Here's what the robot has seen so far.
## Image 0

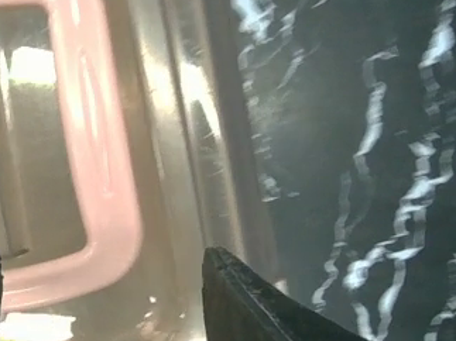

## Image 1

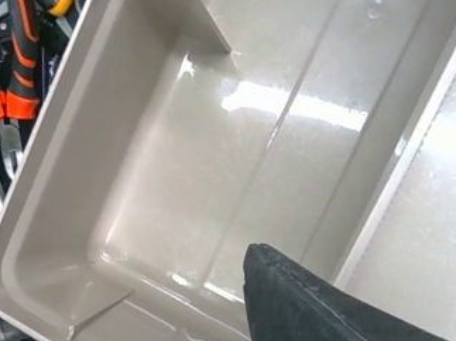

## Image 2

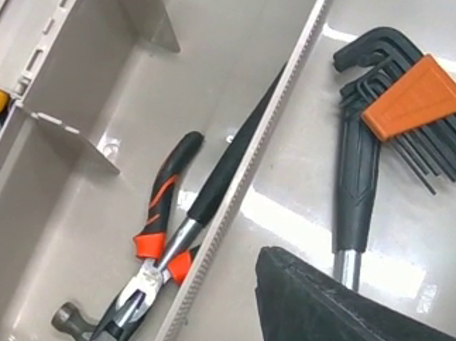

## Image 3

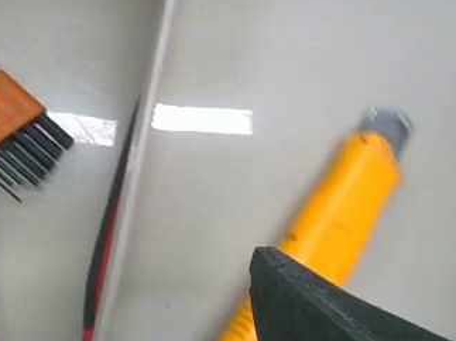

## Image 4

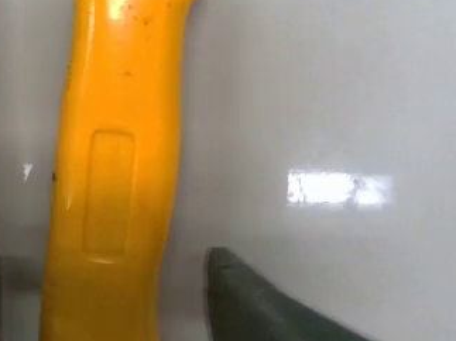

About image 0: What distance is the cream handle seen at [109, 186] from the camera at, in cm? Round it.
About 20cm.
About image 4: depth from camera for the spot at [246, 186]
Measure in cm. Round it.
It's roughly 16cm from the lens.
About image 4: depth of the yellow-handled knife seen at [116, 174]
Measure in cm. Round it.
Close to 13cm.
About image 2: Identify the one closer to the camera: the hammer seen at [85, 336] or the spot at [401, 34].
I'd say the spot at [401, 34].
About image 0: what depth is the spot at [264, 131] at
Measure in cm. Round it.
42cm or so.
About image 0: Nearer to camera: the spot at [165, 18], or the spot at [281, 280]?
Should be the spot at [165, 18].
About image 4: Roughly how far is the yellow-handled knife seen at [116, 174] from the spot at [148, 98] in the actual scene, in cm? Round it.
2cm or so.
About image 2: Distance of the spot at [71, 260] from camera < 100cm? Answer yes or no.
Yes.
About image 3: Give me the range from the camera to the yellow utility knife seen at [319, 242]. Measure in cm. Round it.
That's 26cm.
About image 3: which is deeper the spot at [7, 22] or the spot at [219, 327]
The spot at [7, 22] sits farther back.
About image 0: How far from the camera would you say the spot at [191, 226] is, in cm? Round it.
Close to 21cm.
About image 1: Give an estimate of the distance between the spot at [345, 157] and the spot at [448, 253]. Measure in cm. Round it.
Looks like 14cm.
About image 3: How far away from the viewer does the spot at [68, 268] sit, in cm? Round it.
The spot at [68, 268] sits about 30cm away.
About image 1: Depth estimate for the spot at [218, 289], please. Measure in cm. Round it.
35cm, roughly.
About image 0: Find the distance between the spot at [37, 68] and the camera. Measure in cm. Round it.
19cm, roughly.
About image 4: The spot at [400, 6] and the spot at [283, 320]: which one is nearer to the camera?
Going with the spot at [283, 320].
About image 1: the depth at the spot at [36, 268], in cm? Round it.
Close to 28cm.
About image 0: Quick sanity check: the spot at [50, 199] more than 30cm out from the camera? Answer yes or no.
No.
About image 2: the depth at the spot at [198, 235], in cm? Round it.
It's 42cm away.
